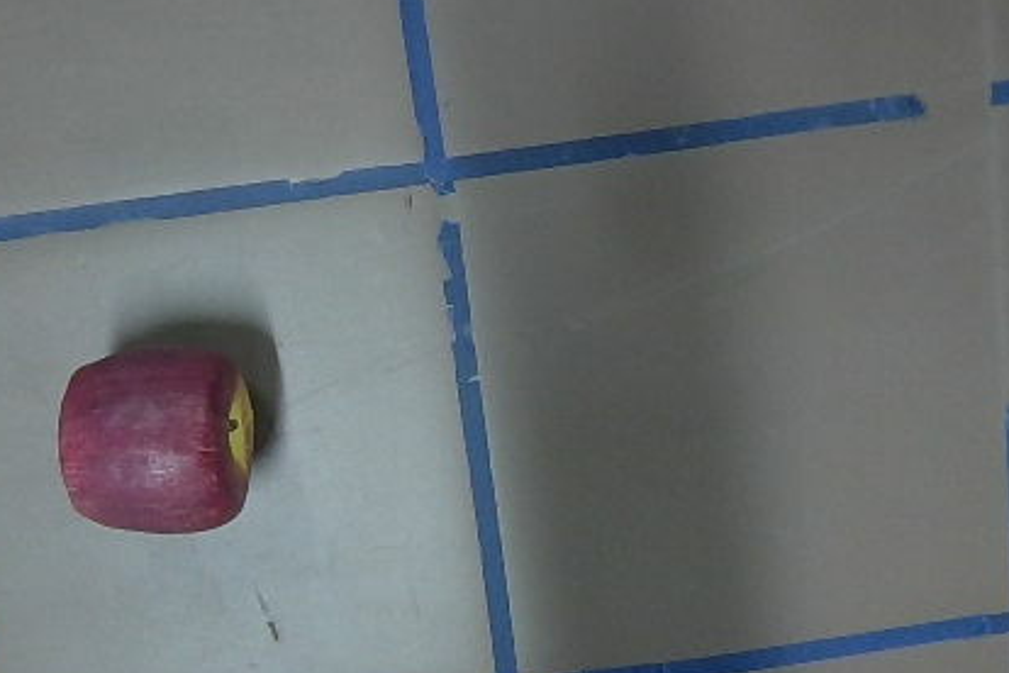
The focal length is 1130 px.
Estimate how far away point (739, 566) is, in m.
0.511
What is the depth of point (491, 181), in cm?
48.0
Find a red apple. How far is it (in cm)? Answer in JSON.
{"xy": [159, 418], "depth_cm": 42.7}
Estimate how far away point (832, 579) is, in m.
0.513
